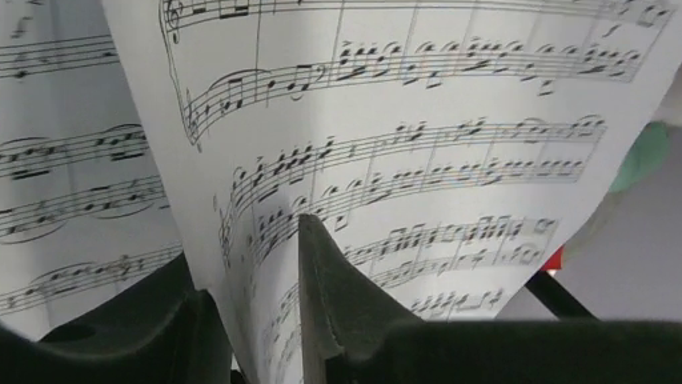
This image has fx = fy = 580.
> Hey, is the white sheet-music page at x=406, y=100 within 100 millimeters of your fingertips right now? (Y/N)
Y
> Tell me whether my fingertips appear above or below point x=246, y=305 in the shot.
above
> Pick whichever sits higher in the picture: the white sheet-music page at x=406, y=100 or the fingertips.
the white sheet-music page at x=406, y=100
